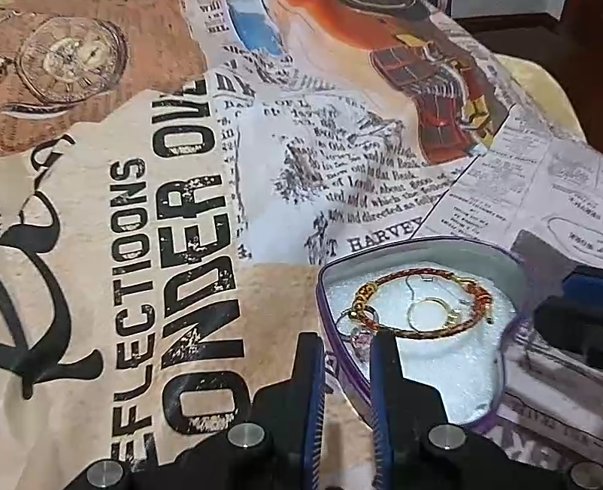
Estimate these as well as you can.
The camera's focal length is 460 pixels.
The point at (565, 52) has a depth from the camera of 68 in.
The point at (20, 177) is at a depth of 13 in.
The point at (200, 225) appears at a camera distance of 10 in.
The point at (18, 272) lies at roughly 9 in from the camera.
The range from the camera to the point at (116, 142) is 11 in.
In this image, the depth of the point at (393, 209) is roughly 11 in.
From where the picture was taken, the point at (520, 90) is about 17 in away.
